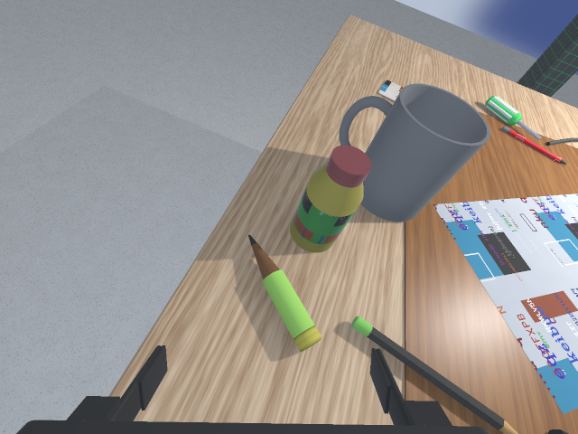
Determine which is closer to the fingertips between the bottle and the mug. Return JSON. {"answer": "bottle"}
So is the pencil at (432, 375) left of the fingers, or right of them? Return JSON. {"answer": "right"}
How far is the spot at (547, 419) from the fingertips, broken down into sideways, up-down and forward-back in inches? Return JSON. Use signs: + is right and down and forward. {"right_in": 8.3, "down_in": 3.8, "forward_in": 2.4}
